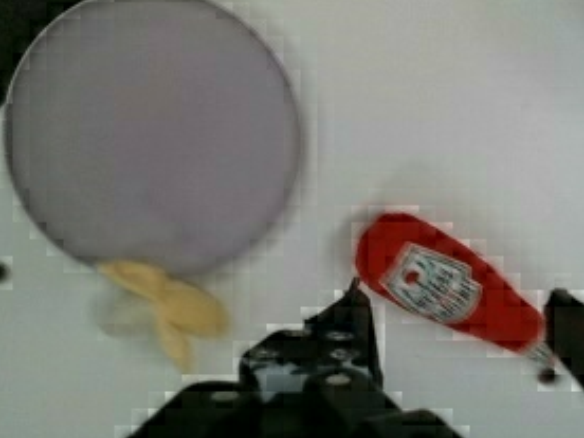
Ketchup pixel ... [447, 290]
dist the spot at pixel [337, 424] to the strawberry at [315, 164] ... strawberry not visible
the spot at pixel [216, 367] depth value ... 57.7 centimeters
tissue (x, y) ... no tissue in view
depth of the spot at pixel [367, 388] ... 10.9 centimeters
